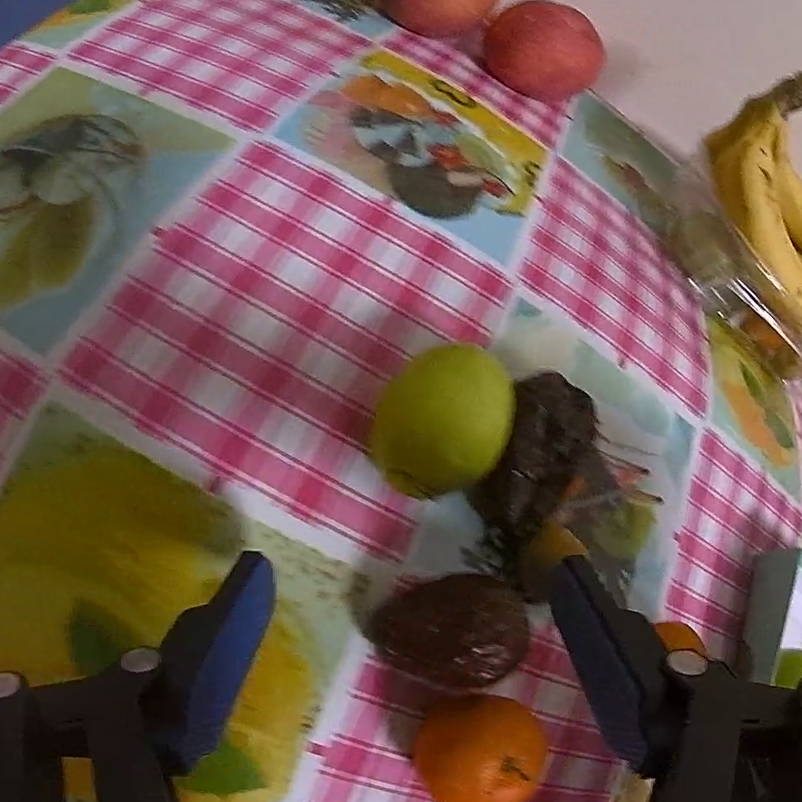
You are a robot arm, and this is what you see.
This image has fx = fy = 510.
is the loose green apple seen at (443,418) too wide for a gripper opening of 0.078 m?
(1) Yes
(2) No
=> (2)
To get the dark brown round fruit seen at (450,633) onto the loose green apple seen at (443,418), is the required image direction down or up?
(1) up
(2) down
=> (1)
